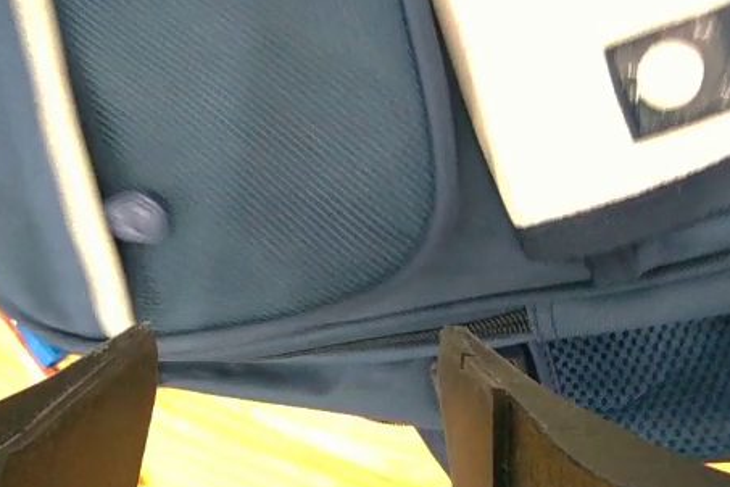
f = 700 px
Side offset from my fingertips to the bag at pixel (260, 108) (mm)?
11 mm left
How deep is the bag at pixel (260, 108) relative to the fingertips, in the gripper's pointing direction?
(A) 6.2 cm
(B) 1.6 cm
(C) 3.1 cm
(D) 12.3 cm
A
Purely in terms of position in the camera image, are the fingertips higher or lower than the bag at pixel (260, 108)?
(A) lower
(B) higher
A
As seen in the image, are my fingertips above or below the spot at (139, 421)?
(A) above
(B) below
A
